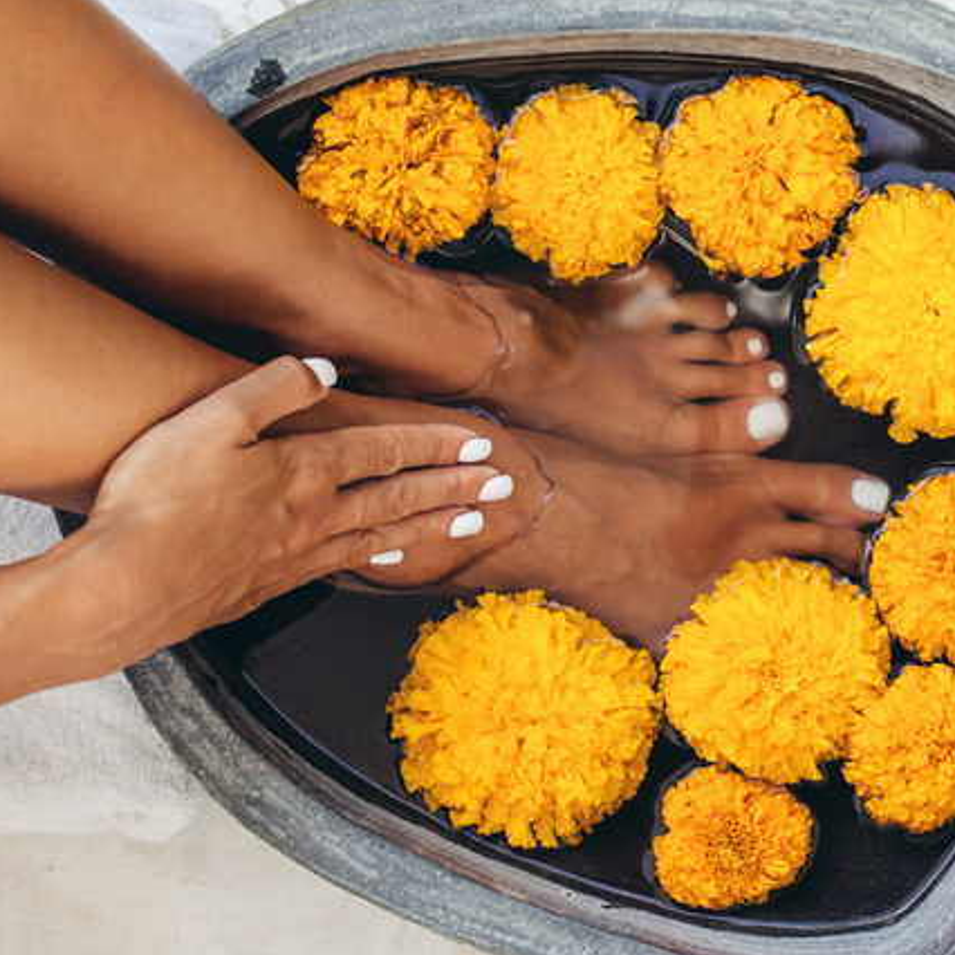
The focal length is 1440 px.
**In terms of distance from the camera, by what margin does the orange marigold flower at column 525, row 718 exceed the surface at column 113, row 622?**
104 mm.

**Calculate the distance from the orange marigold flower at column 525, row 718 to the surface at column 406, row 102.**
262 mm.

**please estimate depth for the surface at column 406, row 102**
602 mm.

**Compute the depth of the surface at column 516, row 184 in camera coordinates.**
615 mm.

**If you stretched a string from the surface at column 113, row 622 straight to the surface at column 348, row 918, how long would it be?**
315 mm.

